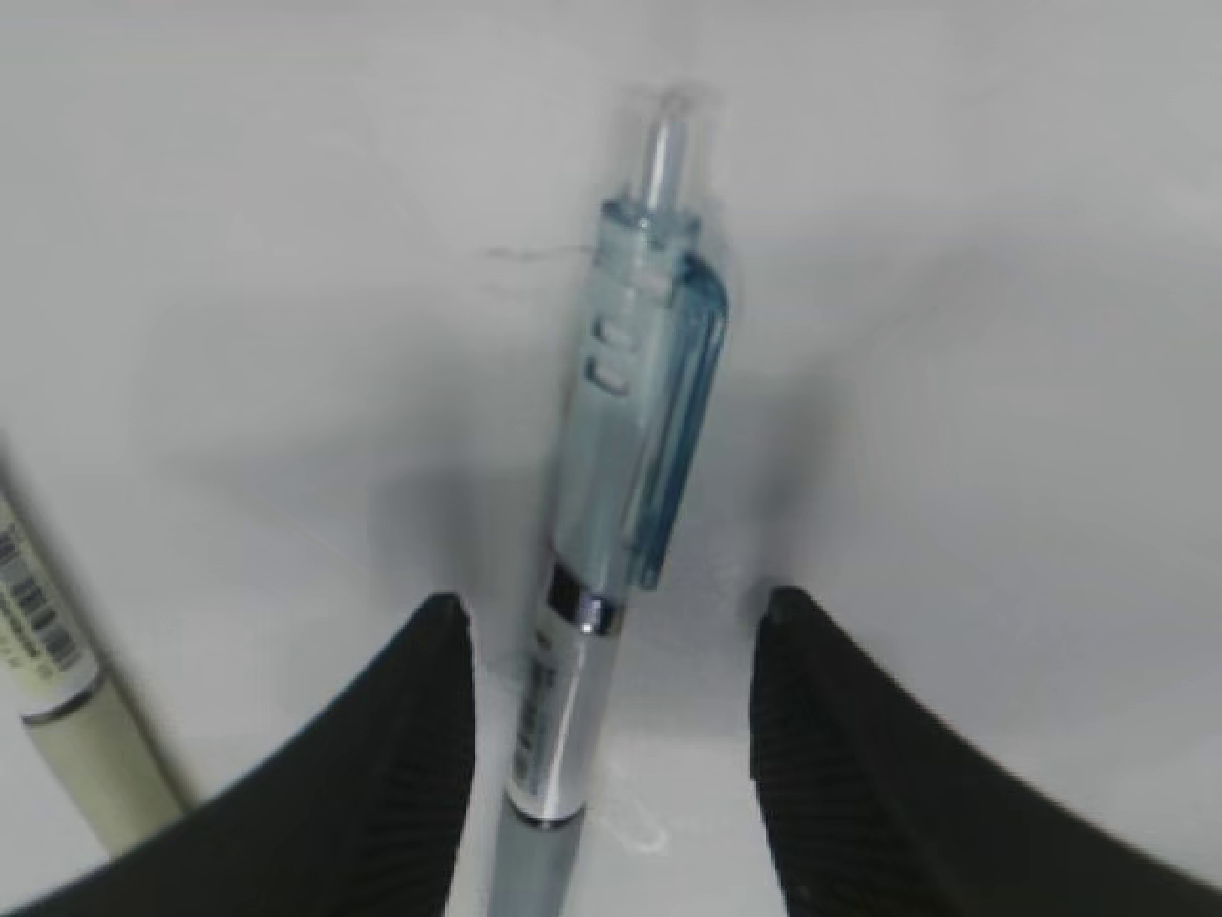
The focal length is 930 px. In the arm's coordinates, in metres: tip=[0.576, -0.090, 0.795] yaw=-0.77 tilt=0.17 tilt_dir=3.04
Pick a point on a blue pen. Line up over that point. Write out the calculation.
Blue pen: at (613, 518)
Going straight down, the gripper lands at: (606, 619)
Error right in the picture ≈ 0.000 m
Error up in the picture ≈ 0.017 m
Picture right, in the arm's axes = (cos(yaw), sin(yaw)) = (cos(-0.77), sin(-0.77)) = (0.718, -0.696)
Picture up, in the arm's axes = (-sin(yaw), cos(yaw)) = (0.696, 0.718)
Move = error right × picture right + error up × picture up = 0.000 × (0.718, -0.696) + 0.017 × (0.696, 0.718) = (0.012, 0.012) m
New position = tip + move = (0.576, -0.090) + (0.012, 0.012) = (0.588, -0.078) m
Distance to move = √(0.012² + 0.012²) = 0.017 m
Lined up already (within 0.02 m)? 0.017 < 0.02, so yes
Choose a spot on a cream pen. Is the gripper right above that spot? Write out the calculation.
Cream pen: at (58, 707)
Going straight down, the gripper lands at: (606, 619)
Error right in the picture ≈ -0.075 m
Error up in the picture ≈ -0.016 m
Picture right, in the arm's axes = (cos(yaw), sin(yaw)) = (cos(-0.77), sin(-0.77)) = (0.718, -0.696)
Picture up, in the arm's axes = (-sin(yaw), cos(yaw)) = (0.696, 0.718)
Move = error right × picture right + error up × picture up = -0.075 × (0.718, -0.696) + (-0.016) × (0.696, 0.718) = (-0.065, 0.041) m
New position = tip + move = (0.576, -0.090) + (-0.065, 0.041) = (0.511, -0.049) m
Distance to move = √((-0.065)² + 0.041²) = 0.077 m
Lined up (within 0.02 m)? 0.077 ≥ 0.02, so no
